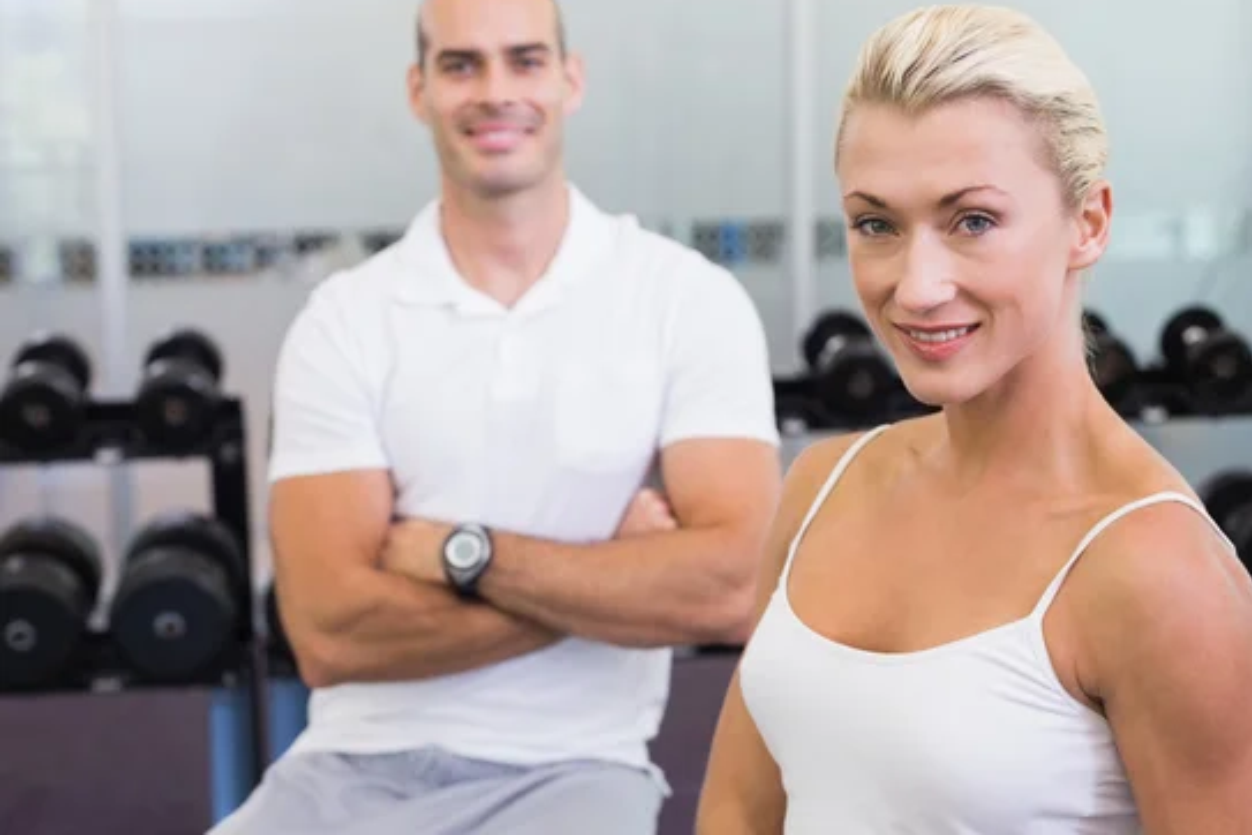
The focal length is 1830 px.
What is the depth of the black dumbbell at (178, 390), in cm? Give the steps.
Edges: (193, 329), (166, 451)
Real span ~ 23.2 cm
Span in the image = sqrt((193 - 166)**2 + (451 - 329)**2) = 125 px
Distance from the camera = focal length * real span / span in the image = 1830 * 23.2 / 125 = 339.6 cm
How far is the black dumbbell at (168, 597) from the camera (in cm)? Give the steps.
Edges: (176, 513), (176, 683)
Real span ~ 27.9 cm
Span in the image = 683 - 513 = 170 px
Distance from the camera = focal length * real span / span in the image = 1830 * 27.9 / 170 = 300.3 cm
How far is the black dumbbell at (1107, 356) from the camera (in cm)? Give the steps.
Edges: (1083, 312), (1136, 382)
Real span ~ 18.5 cm
Span in the image = sqrt((1136 - 1083)**2 + (382 - 312)**2) = 88 px
Distance from the camera = focal length * real span / span in the image = 1830 * 18.5 / 88 = 384.7 cm
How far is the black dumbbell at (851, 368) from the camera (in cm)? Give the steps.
Edges: (817, 315), (881, 420)
Real span ~ 24.5 cm
Span in the image = sqrt((881 - 817)**2 + (420 - 315)**2) = 123 px
Distance from the camera = focal length * real span / span in the image = 1830 * 24.5 / 123 = 364.5 cm
